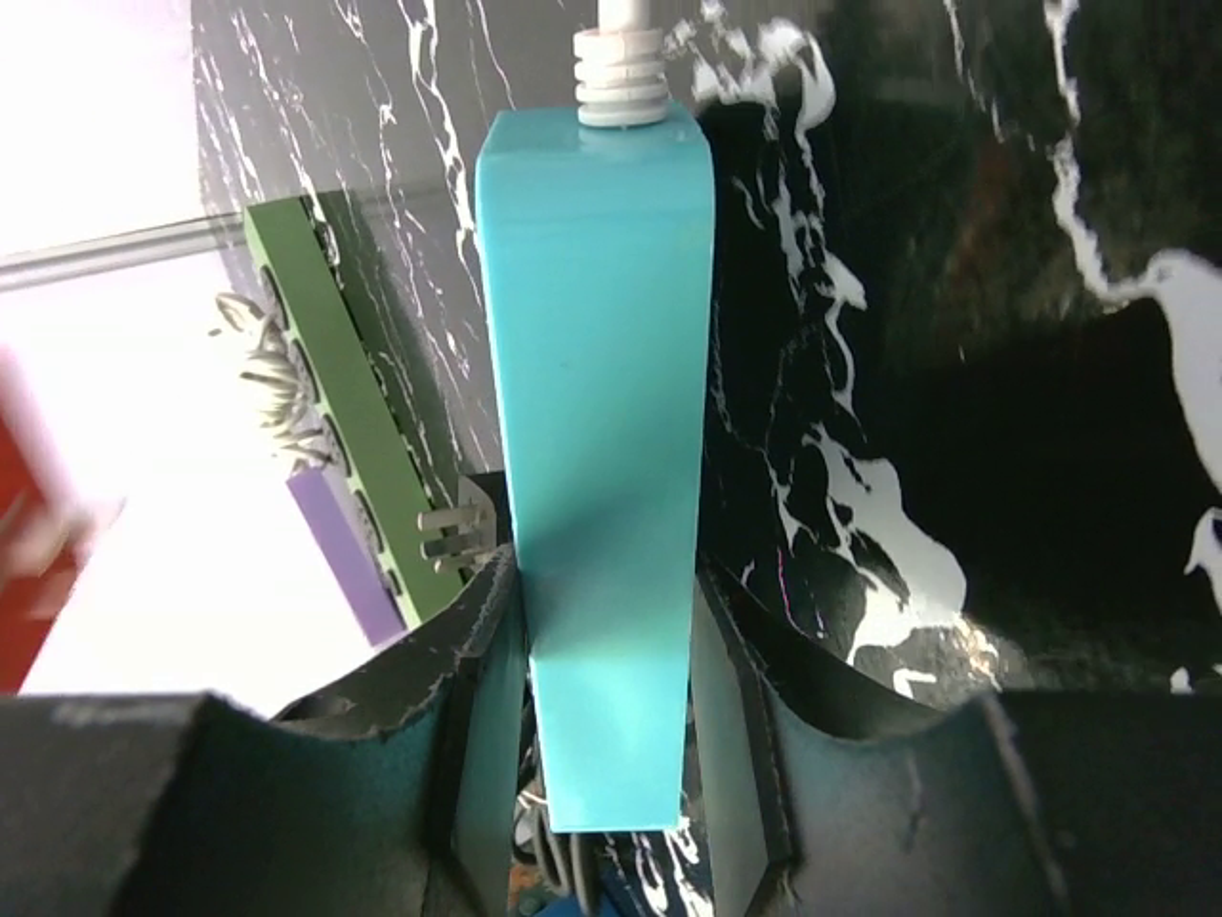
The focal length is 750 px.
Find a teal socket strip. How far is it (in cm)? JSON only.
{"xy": [363, 430], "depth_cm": 39.0}
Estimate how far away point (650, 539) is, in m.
0.124
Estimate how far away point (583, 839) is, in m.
0.321
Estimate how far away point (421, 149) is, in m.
0.243
